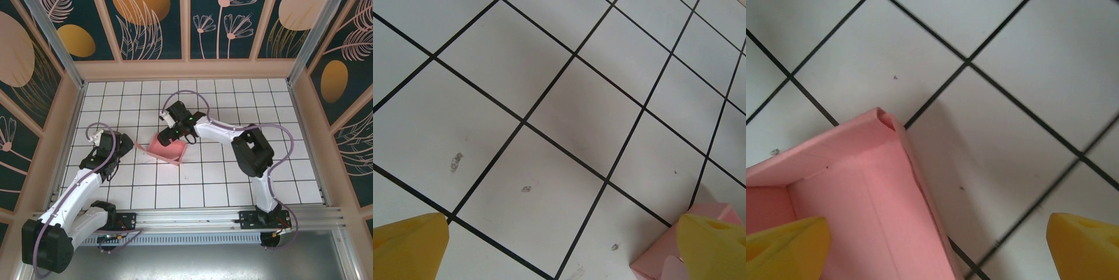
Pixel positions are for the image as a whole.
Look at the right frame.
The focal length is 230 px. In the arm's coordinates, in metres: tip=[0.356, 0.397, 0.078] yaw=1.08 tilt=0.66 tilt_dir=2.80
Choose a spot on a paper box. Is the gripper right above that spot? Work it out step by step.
Paper box: at (856, 198)
Going straight down, the gripper lands at: (947, 210)
Offset right in the image ≈ -0.065 m
Offset up in the image ≈ 0.009 m
Image right, in the arm's axes = (cos(yaw), sin(yaw)) = (cos(1.08), sin(1.08)) = (0.471, 0.882)
Image up, in the arm's axes = (-sin(yaw), cos(yaw)) = (-0.882, 0.471)
Move = offset right × image right + offset up × image up = -0.065 × (0.471, 0.882) + 0.009 × (-0.882, 0.471) = (-0.039, -0.053) m
New position = tip + move = (0.356, 0.397) + (-0.039, -0.053) = (0.317, 0.344) m
Distance to move = √((-0.039)² + (-0.053)²) = 0.066 m
Lined up (within 0.02 m)? 0.066 ≥ 0.02, so no
